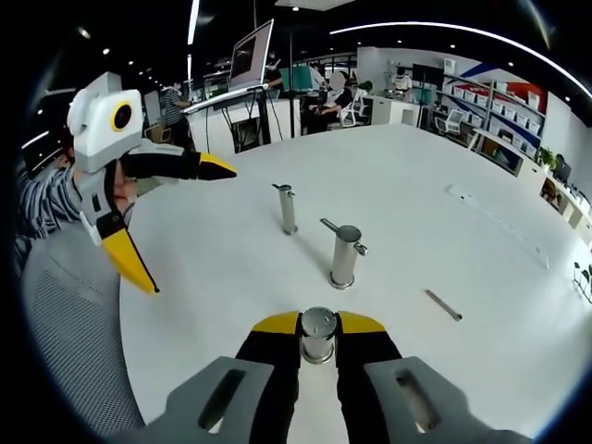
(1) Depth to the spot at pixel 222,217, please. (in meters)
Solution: 0.271 meters.
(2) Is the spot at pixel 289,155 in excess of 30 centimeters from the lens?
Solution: Yes.
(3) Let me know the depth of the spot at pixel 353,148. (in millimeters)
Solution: 480 millimeters.
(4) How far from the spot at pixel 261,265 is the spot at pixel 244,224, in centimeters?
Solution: 7.7 centimeters.
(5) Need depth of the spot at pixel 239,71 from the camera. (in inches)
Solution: 21.3 inches.
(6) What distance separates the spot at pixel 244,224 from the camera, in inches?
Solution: 10.2 inches.
